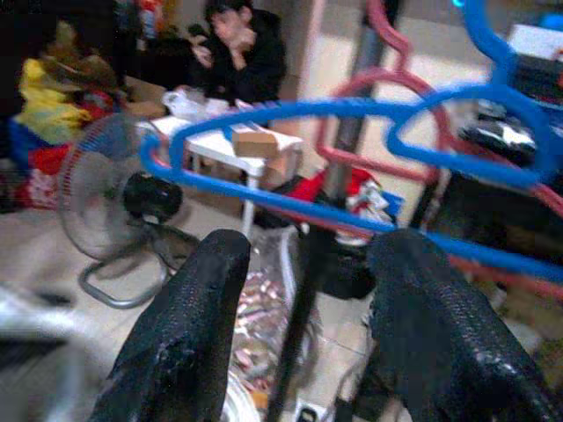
pixel of the fan: <114, 189>
